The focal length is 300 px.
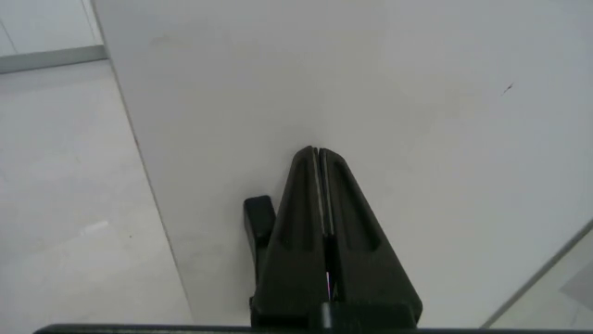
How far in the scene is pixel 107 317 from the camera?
72.4 centimetres

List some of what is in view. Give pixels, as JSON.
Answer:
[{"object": "white door panel", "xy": [418, 93]}, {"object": "handle", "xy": [259, 223]}]

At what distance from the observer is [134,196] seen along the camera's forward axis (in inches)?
41.59

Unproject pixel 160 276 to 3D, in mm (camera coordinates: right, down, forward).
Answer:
(-372, 303, 829)

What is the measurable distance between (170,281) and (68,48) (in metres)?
1.35

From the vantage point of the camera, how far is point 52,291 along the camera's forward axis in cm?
76.5

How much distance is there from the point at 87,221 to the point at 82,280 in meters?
0.23

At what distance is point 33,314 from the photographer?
71.7 centimetres

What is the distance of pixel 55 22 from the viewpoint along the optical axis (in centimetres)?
136.6

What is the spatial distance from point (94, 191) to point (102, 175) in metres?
0.08

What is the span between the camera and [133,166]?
45.59 inches

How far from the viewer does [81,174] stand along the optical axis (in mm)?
1098

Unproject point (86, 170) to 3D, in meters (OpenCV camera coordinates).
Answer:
(-0.773, 0.015, 1.110)

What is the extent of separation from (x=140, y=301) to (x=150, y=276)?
0.07 m

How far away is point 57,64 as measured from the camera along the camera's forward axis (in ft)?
4.80
